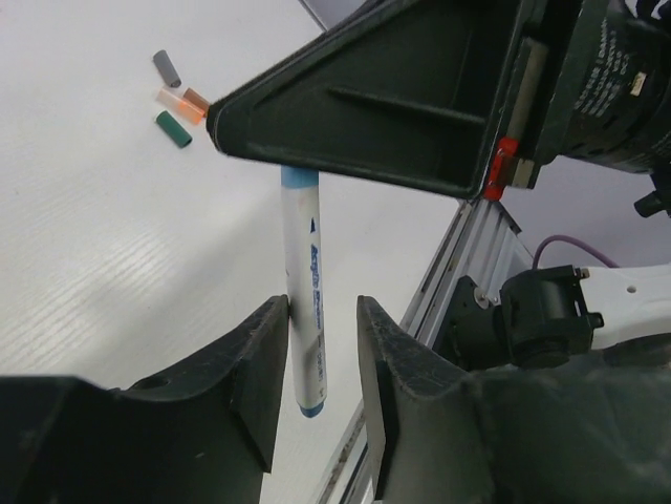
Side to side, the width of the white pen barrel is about 0.012 m.
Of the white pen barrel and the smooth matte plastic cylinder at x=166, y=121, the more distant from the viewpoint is the smooth matte plastic cylinder.
